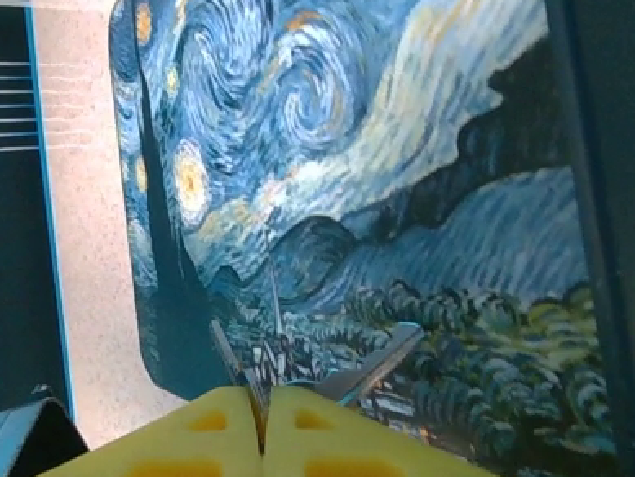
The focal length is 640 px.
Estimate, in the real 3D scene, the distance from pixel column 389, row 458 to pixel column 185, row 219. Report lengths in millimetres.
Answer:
107 millimetres
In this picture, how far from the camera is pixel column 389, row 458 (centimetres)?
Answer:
7 centimetres
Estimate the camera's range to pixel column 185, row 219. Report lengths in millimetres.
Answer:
168 millimetres
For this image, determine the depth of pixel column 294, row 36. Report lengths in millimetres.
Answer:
116 millimetres
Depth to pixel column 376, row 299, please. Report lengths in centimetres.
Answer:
10 centimetres
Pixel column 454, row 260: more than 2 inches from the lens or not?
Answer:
Yes
